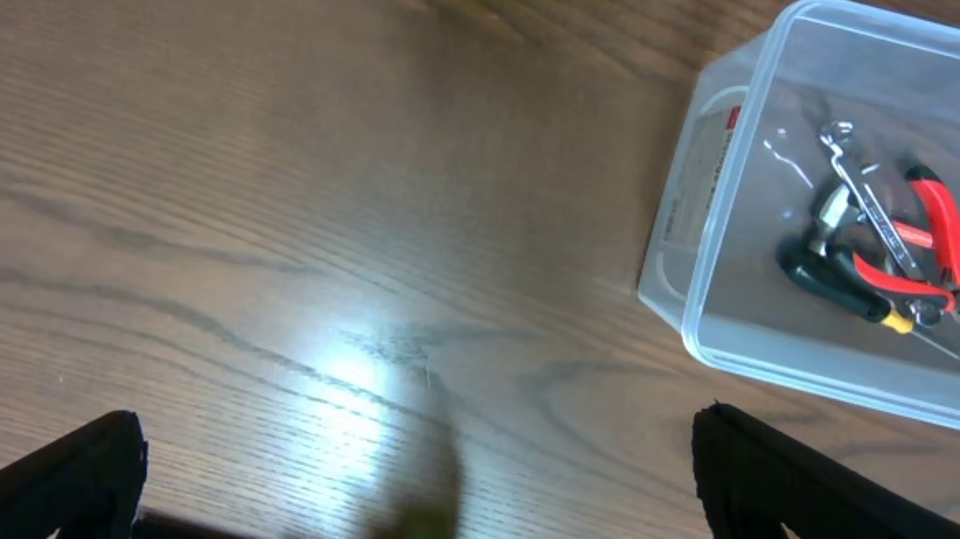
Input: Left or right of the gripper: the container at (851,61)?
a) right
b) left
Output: a
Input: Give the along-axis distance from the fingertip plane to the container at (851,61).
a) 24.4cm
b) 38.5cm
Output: a
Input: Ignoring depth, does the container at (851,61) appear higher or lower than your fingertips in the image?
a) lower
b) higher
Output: b
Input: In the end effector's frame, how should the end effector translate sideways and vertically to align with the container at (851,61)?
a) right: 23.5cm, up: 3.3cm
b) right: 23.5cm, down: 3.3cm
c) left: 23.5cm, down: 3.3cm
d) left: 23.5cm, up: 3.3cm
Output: a
